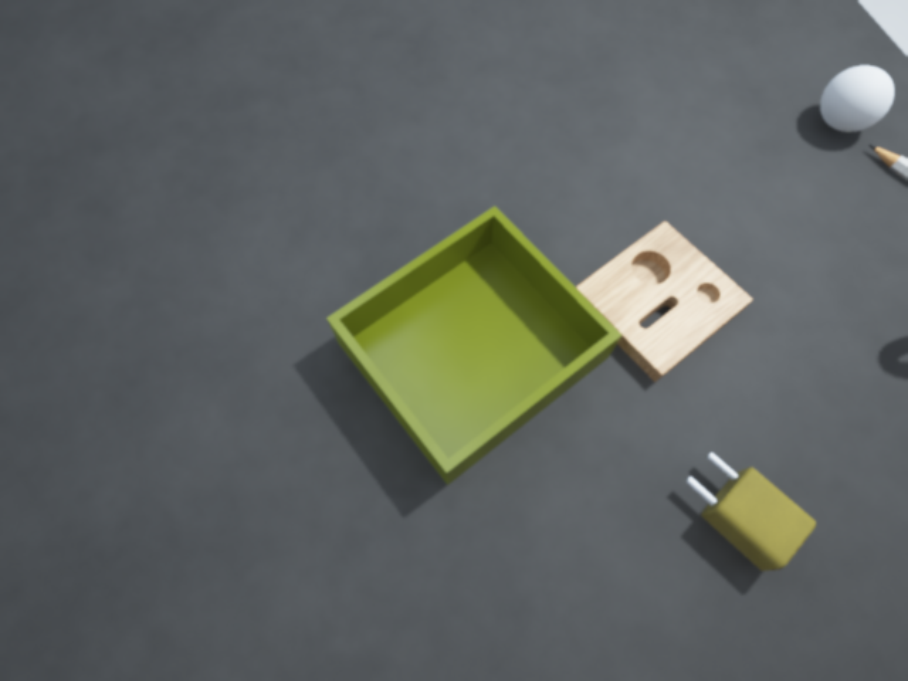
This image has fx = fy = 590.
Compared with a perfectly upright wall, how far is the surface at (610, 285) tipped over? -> 90°
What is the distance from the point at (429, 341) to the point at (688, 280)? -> 17 cm
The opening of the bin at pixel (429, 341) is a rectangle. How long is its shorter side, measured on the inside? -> 10 cm
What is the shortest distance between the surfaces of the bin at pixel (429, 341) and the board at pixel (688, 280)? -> 1 cm
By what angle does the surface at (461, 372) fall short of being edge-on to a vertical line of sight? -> 90°
